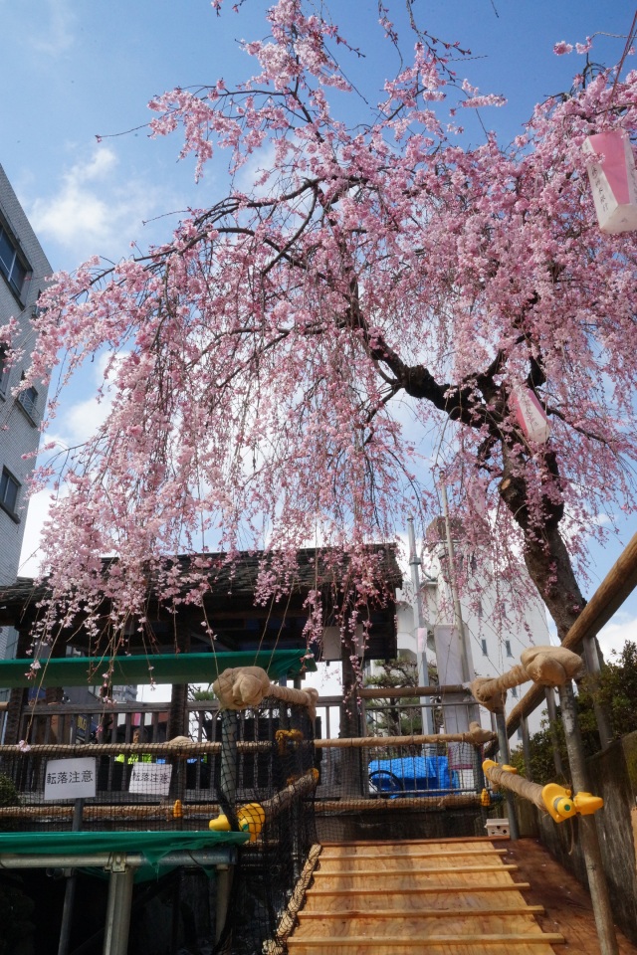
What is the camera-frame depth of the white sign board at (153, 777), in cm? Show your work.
Edges: (129, 779), (171, 779)
Real size across the line of sight ≈ 34.6 cm
Size in the image = 171 - 129 = 42 px
Focal length ≈ 700 px
Depth = focal length * real size / size in the image = 700 * 34.6 / 42 = 576.7 cm
